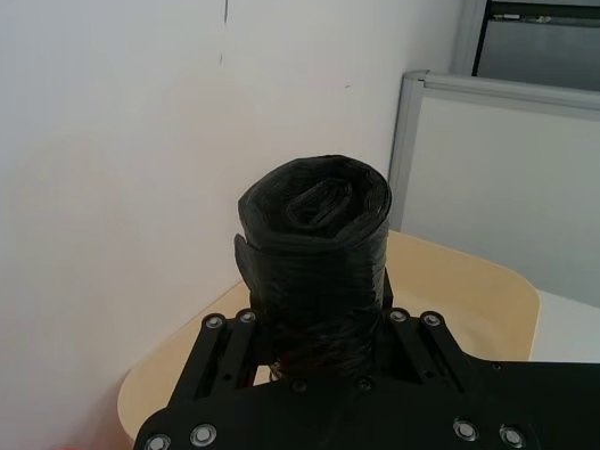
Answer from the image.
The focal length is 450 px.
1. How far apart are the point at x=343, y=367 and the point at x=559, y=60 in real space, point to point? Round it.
Going straight from the point at x=343, y=367 to the point at x=559, y=60 covers 23 inches.
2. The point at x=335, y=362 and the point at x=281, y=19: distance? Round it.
The distance of the point at x=335, y=362 from the point at x=281, y=19 is about 10 inches.
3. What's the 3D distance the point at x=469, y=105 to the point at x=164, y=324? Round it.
In the real scene, the point at x=469, y=105 and the point at x=164, y=324 are separated by 15 inches, point to point.
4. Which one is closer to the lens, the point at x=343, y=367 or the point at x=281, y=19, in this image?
For the point at x=343, y=367 versus the point at x=281, y=19, closer to the camera is the point at x=343, y=367.
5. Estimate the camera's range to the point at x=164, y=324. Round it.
Measured from the camera, the point at x=164, y=324 is 13 inches away.
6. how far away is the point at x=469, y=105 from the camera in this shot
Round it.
The distance between the lens and the point at x=469, y=105 is 19 inches.
